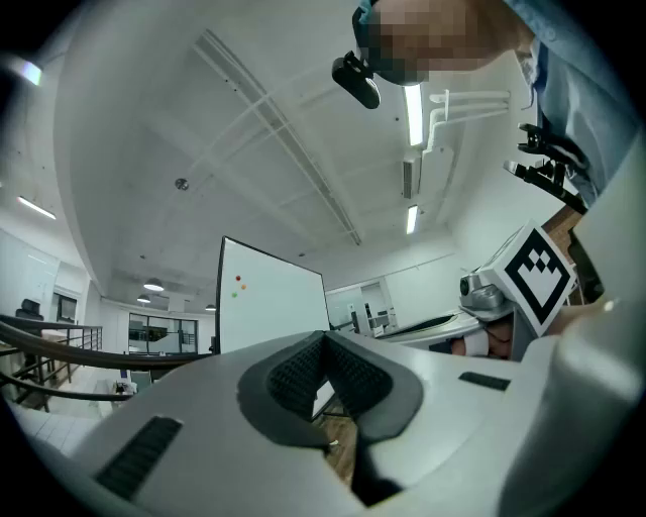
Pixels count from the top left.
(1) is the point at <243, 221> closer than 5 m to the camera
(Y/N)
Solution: Y.
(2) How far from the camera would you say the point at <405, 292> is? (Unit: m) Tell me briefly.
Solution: About 4.3 m from the camera.
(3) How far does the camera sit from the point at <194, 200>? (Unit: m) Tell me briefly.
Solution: Depth: 2.3 m.
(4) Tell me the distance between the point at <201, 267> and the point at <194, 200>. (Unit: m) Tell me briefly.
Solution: My estimate is 2.3 m.
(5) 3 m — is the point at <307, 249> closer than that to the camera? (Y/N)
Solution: N.
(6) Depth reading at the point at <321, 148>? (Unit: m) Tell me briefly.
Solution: About 2.0 m from the camera.
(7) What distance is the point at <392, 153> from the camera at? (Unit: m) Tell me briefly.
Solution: It's roughly 2.2 m from the lens.
